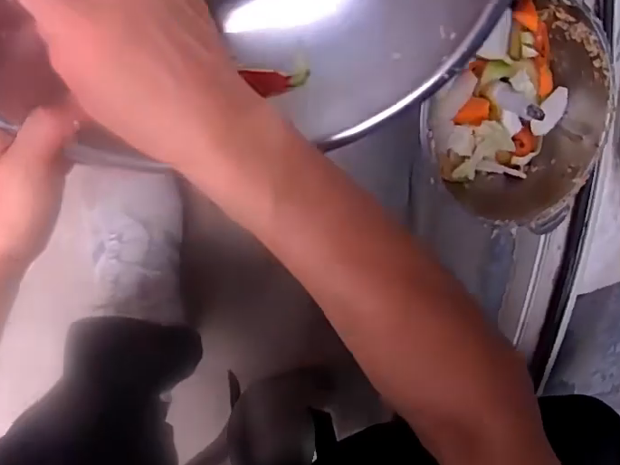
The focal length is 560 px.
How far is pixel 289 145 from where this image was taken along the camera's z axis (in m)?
0.268

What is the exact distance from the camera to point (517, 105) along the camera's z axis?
1.236 feet

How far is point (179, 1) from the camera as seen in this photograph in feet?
0.796

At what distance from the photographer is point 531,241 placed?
20.47 inches

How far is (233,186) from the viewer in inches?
10.00

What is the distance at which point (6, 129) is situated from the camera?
0.248m

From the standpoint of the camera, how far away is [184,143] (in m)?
0.248

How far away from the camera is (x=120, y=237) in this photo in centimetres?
49.6

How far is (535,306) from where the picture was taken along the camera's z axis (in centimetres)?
55.6
